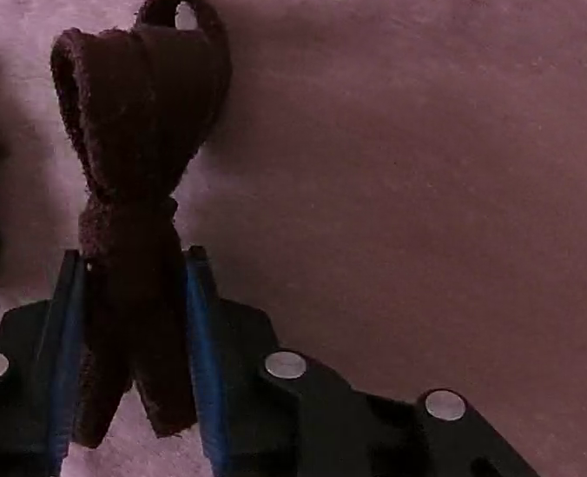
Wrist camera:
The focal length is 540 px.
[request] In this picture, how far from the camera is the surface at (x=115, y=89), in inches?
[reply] 3.8 in.
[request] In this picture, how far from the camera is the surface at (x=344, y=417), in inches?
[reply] 3.0 in.
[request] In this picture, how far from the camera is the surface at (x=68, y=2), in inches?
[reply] 5.2 in.
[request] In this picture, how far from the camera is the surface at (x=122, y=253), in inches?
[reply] 4.3 in.
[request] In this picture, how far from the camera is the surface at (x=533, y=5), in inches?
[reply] 4.3 in.
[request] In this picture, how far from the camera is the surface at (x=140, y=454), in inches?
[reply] 6.2 in.
